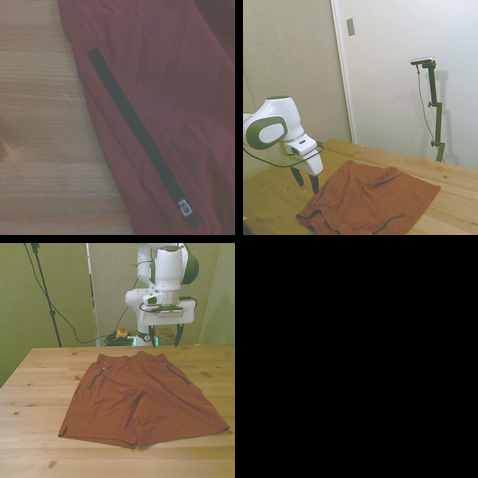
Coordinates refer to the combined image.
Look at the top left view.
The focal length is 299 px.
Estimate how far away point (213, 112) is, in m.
0.25
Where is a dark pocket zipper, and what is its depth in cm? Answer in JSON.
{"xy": [139, 134], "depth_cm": 24.1}
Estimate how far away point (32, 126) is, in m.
0.25
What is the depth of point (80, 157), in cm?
24.3
